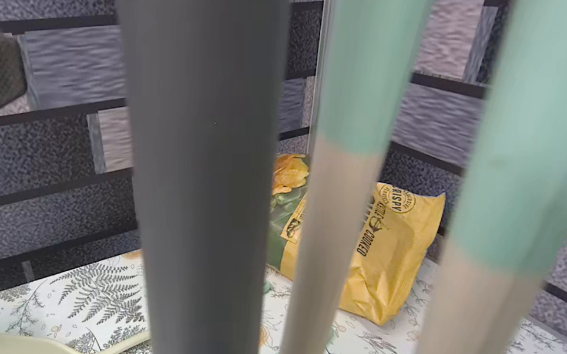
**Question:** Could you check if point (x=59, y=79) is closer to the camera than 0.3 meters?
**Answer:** No.

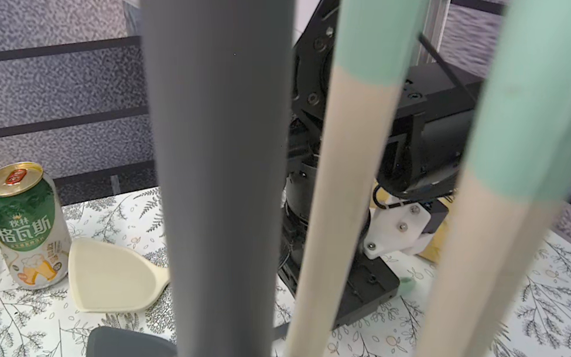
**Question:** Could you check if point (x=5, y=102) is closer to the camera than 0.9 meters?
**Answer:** Yes.

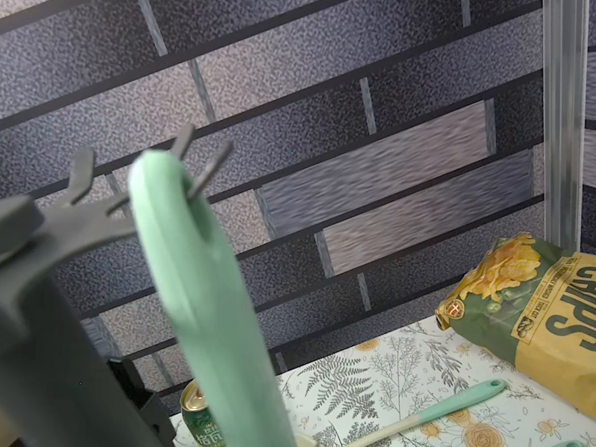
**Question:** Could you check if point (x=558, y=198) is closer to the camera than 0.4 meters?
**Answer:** No.

